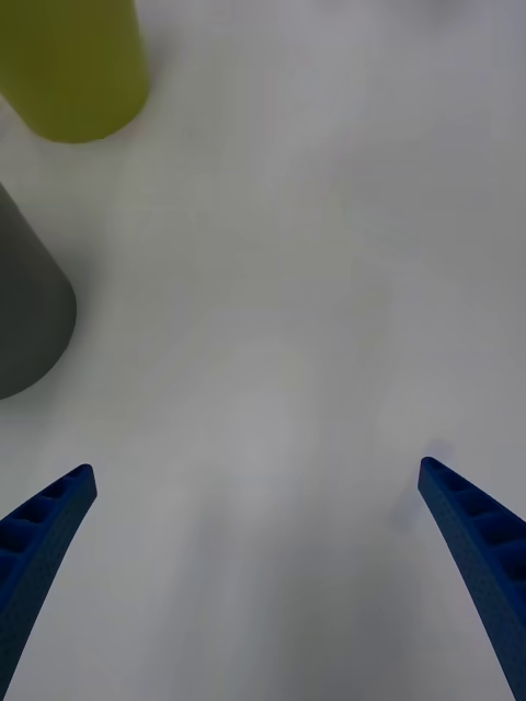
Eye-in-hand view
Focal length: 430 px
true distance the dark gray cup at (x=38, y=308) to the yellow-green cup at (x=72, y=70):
23.8 cm.
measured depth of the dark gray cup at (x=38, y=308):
33.8 cm.
